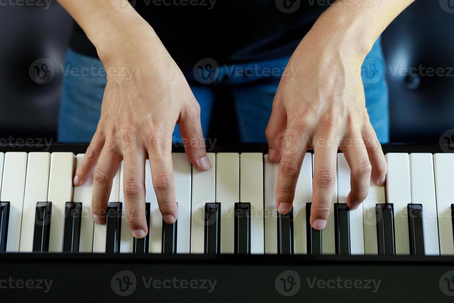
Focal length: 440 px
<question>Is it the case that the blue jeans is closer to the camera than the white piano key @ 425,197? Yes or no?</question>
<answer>no</answer>
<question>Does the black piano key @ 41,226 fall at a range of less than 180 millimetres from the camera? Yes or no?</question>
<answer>no</answer>
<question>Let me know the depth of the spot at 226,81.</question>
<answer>approximately 587 millimetres</answer>
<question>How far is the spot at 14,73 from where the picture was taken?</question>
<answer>approximately 601 millimetres</answer>
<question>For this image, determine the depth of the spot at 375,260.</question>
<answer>approximately 359 millimetres</answer>
